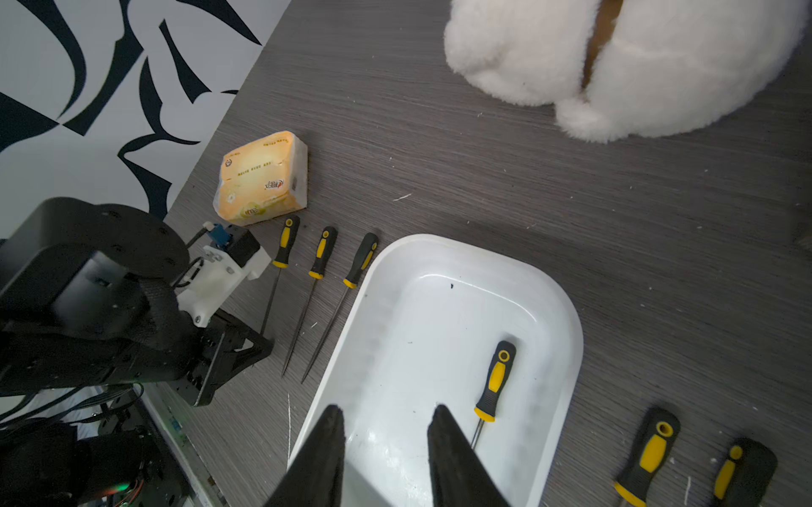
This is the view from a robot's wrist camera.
Determine the vertical component, in the gripper camera image, of the yellow tissue pack at x=263, y=171's offset from the gripper's pointing line.
=> Shift 1.0cm up to line up.
left or right for the yellow tissue pack at x=263, y=171
=> It's left for the yellow tissue pack at x=263, y=171.
What's the depth of the yellow tissue pack at x=263, y=171 in this frame?
=> The yellow tissue pack at x=263, y=171 sits about 38.7cm away.
